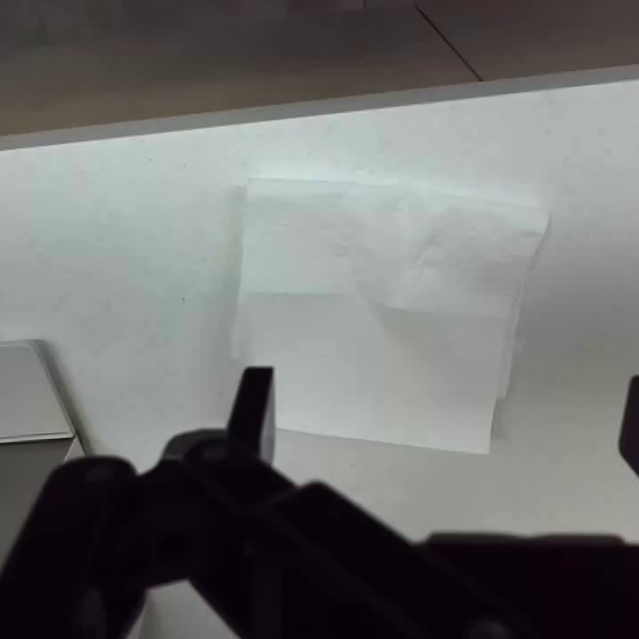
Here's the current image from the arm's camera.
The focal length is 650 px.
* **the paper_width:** 8.6in.
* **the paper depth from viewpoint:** 19.3in.
